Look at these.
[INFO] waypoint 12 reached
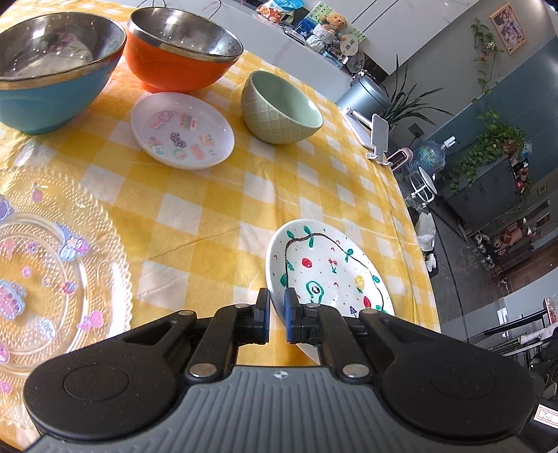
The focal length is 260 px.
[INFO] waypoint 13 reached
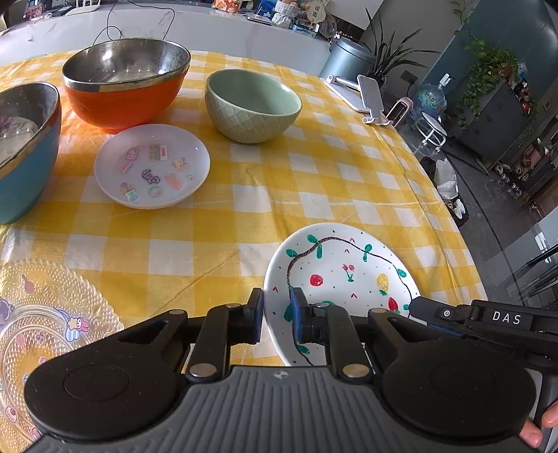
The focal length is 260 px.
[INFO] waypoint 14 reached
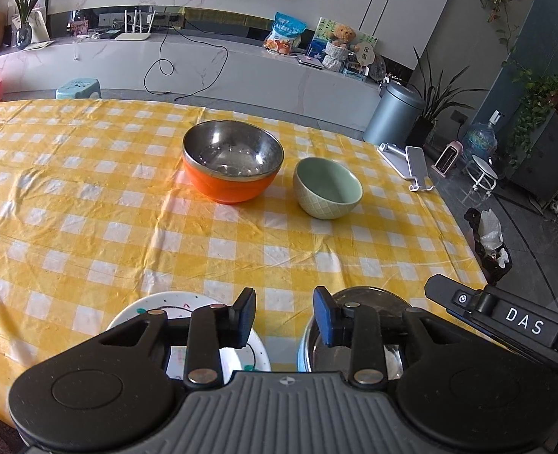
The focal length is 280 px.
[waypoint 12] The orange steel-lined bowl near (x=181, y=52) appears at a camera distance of 16 centimetres.
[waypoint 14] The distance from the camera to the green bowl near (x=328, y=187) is 39 centimetres.
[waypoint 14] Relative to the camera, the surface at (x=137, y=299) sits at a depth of 23 centimetres.
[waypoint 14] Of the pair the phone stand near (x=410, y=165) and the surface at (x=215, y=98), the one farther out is the surface at (x=215, y=98).
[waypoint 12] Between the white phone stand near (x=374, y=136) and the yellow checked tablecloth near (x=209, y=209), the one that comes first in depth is the yellow checked tablecloth.
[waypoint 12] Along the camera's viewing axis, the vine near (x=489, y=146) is 169 centimetres out.
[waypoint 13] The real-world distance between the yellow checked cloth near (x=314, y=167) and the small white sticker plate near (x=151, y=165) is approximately 16 centimetres.
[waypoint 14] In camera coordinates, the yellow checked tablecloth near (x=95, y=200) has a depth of 29 centimetres.
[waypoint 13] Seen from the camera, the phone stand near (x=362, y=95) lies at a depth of 38 centimetres.
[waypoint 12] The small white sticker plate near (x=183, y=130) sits 20 centimetres from the camera.
